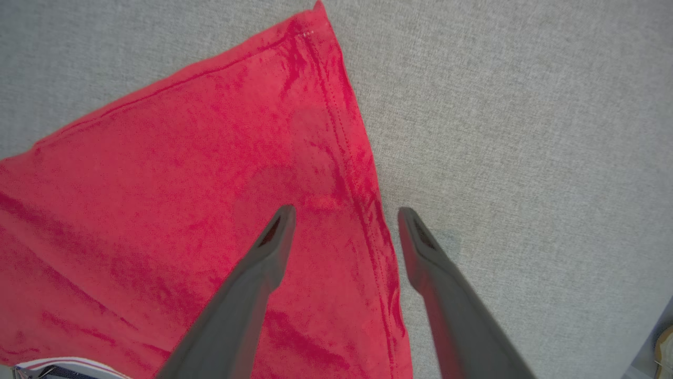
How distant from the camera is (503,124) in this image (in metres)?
0.16

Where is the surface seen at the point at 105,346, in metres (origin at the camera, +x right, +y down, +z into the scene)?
(-0.165, 0.113, 0.176)

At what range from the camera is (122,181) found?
15.4cm

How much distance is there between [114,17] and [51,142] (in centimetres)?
8.4

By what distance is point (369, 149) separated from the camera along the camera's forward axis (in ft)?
0.51

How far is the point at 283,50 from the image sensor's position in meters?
0.14

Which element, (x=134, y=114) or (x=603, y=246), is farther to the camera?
(x=603, y=246)

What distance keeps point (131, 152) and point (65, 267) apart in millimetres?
93

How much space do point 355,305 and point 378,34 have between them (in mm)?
170

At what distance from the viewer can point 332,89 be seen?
14.7 centimetres

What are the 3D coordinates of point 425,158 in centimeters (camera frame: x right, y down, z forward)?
(5.5, -1.8, 15.8)

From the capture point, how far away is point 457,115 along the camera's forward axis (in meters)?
0.15

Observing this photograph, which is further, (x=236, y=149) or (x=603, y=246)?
(x=603, y=246)

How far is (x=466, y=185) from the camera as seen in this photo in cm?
16.3

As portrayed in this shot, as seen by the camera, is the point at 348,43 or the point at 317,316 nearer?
the point at 348,43

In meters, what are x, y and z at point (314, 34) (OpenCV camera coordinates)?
(-0.012, -0.084, 0.140)

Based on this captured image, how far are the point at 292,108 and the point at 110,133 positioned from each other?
4.30 inches

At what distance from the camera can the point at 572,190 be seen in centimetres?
16.9

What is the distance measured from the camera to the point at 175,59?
14.2 cm

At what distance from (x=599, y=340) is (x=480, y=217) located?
167 mm

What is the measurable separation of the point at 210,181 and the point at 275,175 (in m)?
0.04
